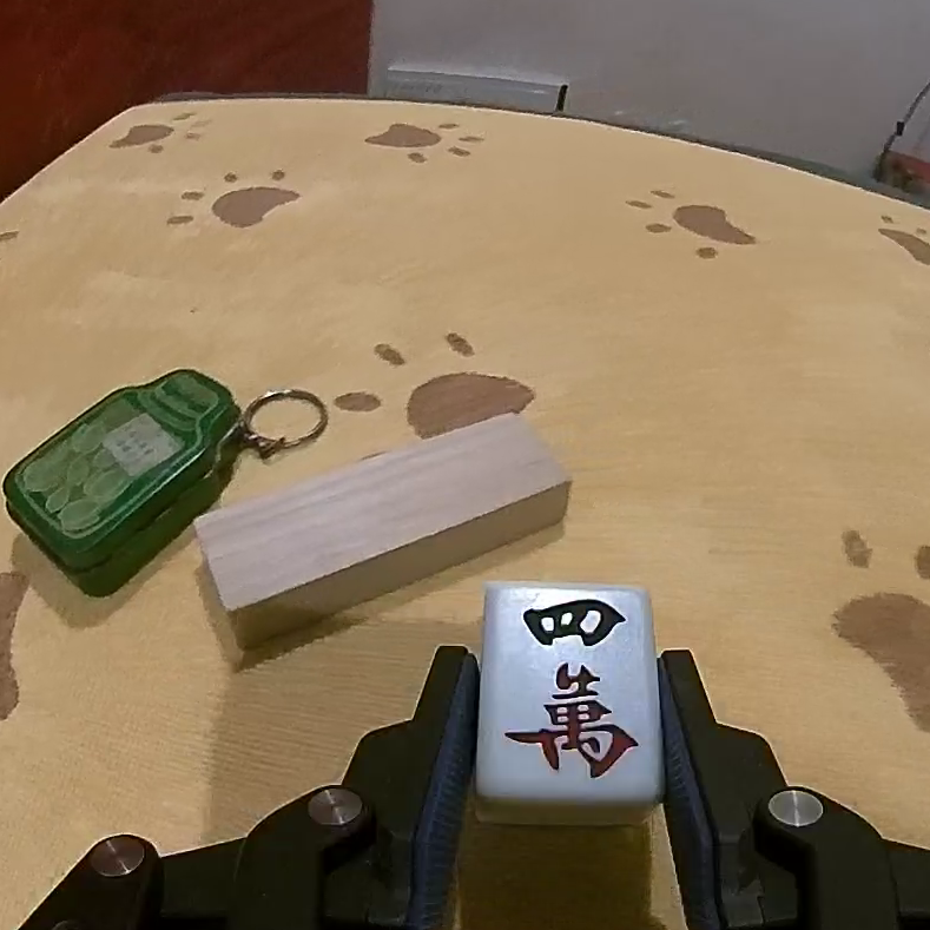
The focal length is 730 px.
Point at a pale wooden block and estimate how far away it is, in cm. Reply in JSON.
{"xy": [292, 556], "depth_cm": 15.3}
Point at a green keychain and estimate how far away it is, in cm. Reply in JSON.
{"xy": [134, 466], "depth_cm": 15.6}
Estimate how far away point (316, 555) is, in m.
0.154
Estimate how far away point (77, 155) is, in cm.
32.8
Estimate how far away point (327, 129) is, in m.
0.367
